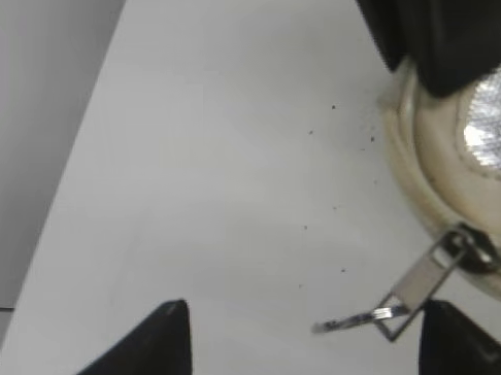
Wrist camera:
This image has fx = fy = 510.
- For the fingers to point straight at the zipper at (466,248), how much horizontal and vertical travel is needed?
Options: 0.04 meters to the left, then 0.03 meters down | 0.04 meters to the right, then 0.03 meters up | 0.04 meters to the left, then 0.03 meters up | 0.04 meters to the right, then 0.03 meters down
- 0.04 meters to the right, then 0.03 meters up
